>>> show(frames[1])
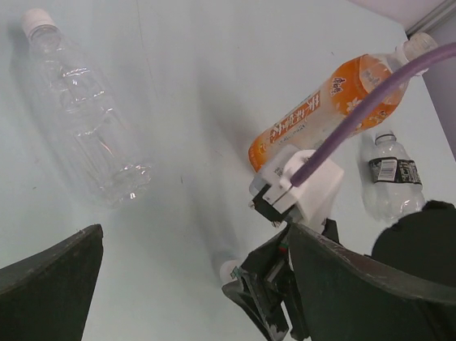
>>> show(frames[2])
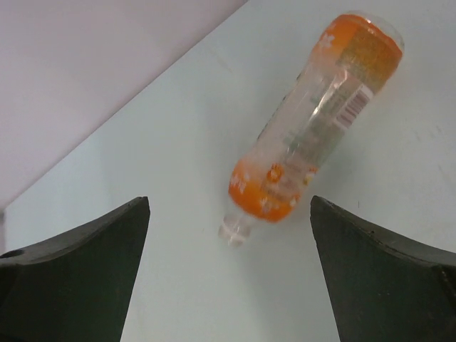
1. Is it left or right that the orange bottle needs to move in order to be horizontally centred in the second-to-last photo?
left
